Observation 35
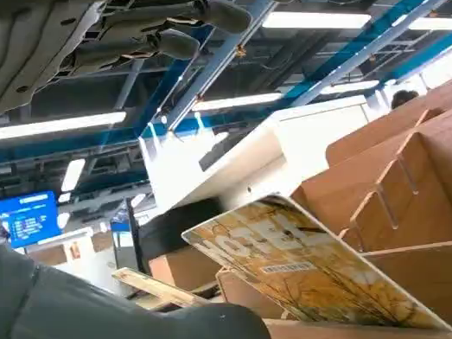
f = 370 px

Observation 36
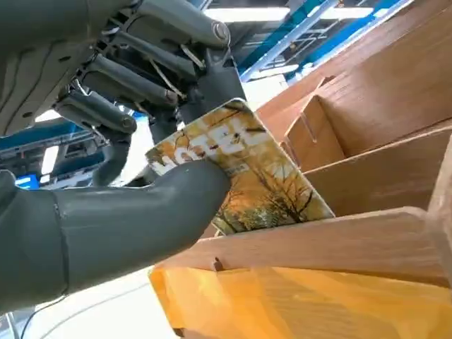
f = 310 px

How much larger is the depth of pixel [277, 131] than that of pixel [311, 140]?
Pixel [277, 131] is 2 inches farther back.

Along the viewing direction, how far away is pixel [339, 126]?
Roughly 8 inches.

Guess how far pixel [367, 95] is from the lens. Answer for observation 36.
It's about 8 inches away.

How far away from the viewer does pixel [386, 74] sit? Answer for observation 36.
Its depth is about 7 inches.

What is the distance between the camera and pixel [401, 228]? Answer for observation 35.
Looks like 6 inches.

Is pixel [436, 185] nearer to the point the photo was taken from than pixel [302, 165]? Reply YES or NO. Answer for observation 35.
YES

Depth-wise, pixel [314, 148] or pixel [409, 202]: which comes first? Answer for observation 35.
Pixel [409, 202].

